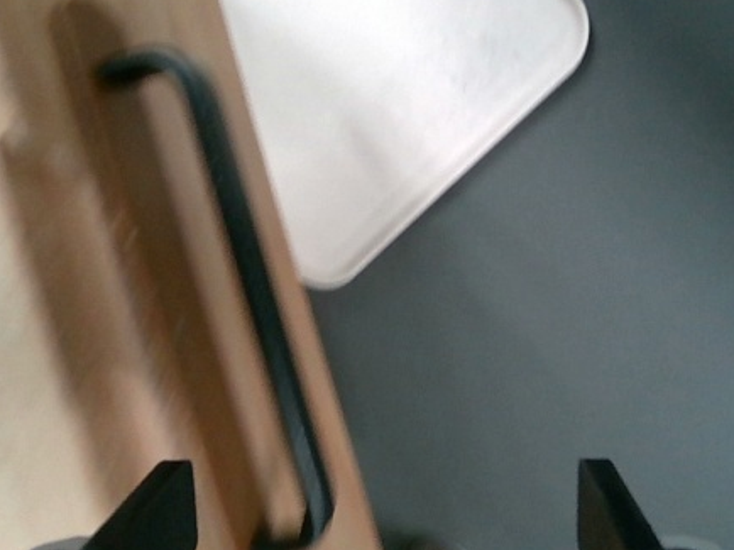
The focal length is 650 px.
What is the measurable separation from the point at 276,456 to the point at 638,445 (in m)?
0.311

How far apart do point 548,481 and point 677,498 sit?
0.089 meters

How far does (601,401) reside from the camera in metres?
0.446

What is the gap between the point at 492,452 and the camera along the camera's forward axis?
18.79 inches

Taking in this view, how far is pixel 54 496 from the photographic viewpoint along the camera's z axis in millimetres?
270

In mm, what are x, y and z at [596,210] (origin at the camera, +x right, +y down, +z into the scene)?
(153, -43, 421)

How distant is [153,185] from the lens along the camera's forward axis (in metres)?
0.206

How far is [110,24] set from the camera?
0.207 metres

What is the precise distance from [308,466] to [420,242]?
0.915 ft

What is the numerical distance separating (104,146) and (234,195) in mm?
38

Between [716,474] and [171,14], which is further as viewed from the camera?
[716,474]

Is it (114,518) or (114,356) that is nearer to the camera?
(114,518)

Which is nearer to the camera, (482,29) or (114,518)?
(114,518)

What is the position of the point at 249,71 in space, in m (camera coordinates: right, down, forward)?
(-0.084, -0.147, 0.473)

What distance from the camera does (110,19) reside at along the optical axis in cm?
20.8

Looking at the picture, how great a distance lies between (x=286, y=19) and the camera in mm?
457

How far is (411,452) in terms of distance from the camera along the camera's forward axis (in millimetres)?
497

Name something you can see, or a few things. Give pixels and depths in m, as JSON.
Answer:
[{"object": "black loop handle", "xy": [262, 300], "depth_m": 0.200}]
